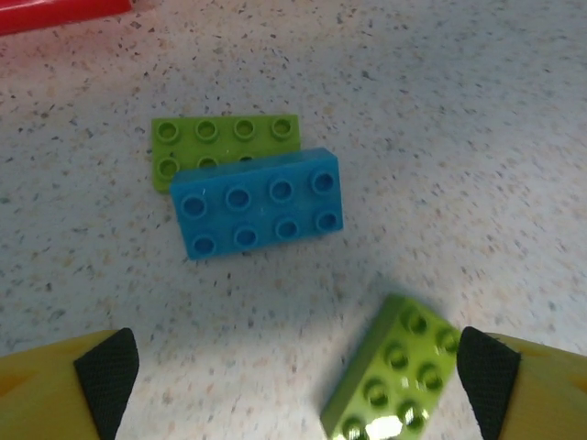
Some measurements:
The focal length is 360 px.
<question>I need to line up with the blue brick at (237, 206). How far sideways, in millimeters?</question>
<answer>Left by 23 mm</answer>
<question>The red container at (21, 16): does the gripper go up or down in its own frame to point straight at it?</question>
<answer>Up</answer>
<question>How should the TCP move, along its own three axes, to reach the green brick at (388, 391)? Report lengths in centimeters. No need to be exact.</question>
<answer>Right by 3 cm, down by 5 cm, forward by 2 cm</answer>
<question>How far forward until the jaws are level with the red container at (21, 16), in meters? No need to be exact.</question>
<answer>0.08 m</answer>
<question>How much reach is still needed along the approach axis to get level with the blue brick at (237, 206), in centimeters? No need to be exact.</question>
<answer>5 cm</answer>
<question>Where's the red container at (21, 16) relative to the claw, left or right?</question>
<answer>Left</answer>
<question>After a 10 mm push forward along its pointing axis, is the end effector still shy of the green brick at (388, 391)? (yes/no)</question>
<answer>Yes</answer>
